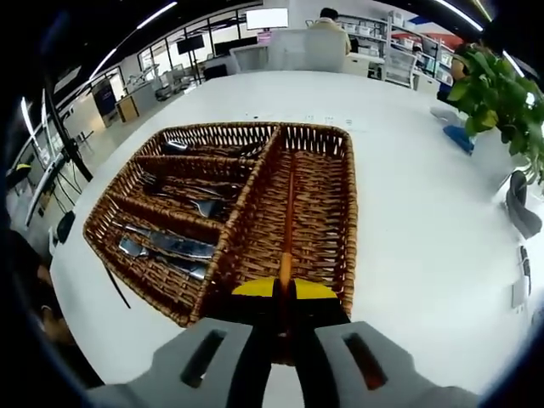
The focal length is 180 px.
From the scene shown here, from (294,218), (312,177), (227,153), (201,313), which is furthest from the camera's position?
(227,153)

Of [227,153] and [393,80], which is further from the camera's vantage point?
[393,80]

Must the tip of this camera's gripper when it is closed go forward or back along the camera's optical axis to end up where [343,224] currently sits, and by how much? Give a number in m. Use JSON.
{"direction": "forward", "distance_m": 0.028}

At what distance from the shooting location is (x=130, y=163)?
23.1 cm

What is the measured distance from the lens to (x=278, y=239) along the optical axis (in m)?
0.177

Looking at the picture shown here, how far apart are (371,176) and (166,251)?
11.20 inches

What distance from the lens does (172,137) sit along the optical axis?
0.961ft

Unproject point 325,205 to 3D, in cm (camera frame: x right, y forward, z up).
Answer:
(4.9, 20.0, -0.8)

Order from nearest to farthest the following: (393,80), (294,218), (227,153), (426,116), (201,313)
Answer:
(201,313), (294,218), (227,153), (426,116), (393,80)

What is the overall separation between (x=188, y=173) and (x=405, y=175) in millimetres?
331

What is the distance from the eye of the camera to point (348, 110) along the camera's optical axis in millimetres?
377

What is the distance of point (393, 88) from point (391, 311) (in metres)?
0.840

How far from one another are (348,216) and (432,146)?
0.354 m

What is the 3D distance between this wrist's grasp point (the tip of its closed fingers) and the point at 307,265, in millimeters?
33

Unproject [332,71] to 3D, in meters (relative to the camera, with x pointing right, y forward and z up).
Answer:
(0.287, 0.806, 0.720)

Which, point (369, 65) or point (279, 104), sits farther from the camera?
point (369, 65)

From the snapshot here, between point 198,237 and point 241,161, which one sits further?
point 241,161

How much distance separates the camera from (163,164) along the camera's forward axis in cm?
23.0

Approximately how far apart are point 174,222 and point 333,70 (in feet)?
3.499

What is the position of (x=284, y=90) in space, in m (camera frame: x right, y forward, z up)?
(0.007, 0.489, 0.338)

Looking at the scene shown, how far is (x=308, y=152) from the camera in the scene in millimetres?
259

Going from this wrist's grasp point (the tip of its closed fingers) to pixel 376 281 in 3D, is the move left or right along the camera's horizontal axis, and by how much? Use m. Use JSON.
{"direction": "right", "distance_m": 0.080}

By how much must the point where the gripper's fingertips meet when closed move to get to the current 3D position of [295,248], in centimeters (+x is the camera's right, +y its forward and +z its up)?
(0.2, 4.2, 0.7)

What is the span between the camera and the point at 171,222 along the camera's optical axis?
6.49 inches

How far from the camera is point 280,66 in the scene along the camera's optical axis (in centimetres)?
86.8

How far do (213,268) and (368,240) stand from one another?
153 mm

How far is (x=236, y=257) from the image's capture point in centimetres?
15.2
